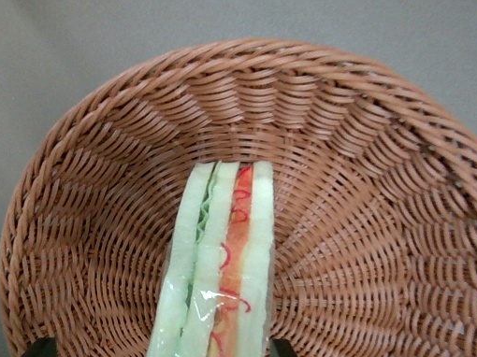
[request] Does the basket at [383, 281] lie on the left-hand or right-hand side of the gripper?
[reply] right
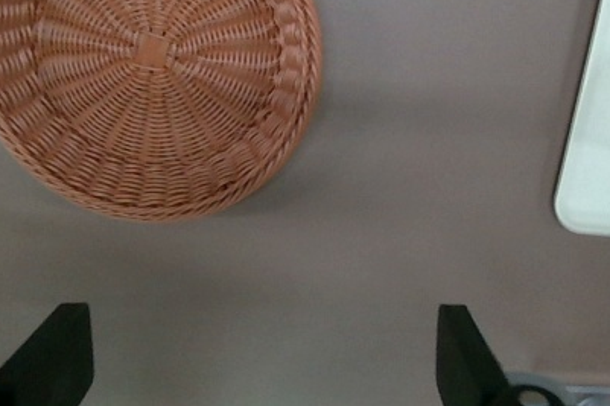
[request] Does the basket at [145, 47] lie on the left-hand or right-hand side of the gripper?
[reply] left
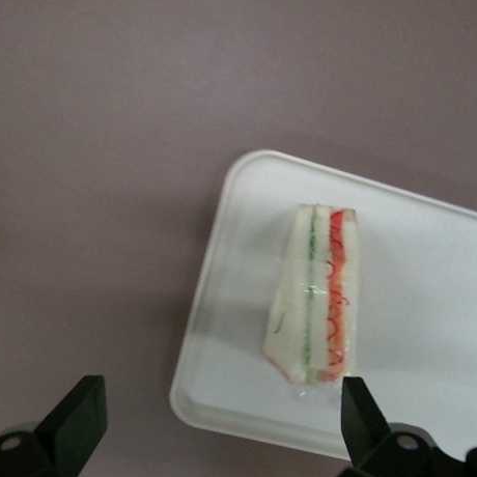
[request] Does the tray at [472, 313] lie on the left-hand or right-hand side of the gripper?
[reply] right
